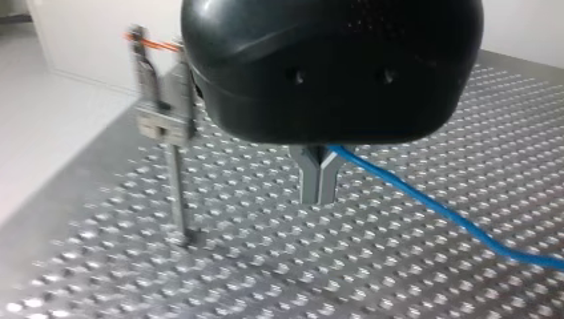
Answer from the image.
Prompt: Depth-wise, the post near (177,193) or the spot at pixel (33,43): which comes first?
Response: the post near (177,193)

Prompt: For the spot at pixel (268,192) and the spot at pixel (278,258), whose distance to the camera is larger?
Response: the spot at pixel (268,192)

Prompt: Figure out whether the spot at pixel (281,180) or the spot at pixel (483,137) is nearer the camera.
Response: the spot at pixel (281,180)

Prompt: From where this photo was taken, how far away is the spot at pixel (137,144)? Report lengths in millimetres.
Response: about 395 mm

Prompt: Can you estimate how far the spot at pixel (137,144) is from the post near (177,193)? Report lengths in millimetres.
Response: about 136 mm

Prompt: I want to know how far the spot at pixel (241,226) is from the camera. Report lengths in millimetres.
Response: about 337 mm

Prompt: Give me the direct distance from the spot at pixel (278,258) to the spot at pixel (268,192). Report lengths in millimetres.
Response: about 72 mm

